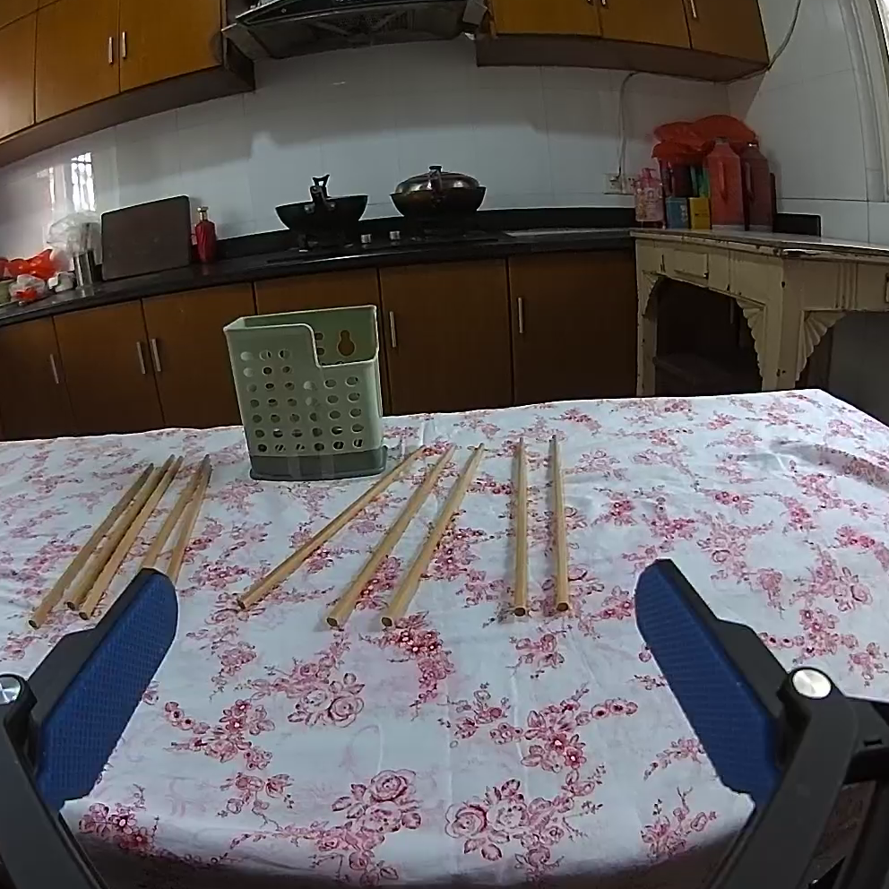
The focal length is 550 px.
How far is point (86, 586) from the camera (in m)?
0.339
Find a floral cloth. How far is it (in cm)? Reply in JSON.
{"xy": [465, 772], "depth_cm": 20.2}
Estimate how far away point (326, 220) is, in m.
1.684
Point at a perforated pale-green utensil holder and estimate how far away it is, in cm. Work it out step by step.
Position in the image: (306, 368)
Opposite edges: (238, 401), (379, 389)
Size in the image = √((379 - 238)² + (401 - 389)²) = 142 px
Real size ≈ 12.7 cm
Distance from the camera = focal length × real size / size in the image = 550 × 12.7 / 142 = 49.2 cm
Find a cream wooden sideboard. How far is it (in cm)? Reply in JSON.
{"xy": [794, 288], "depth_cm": 77.9}
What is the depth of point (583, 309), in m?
1.598
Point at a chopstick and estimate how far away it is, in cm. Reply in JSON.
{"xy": [326, 534], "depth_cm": 39.7}
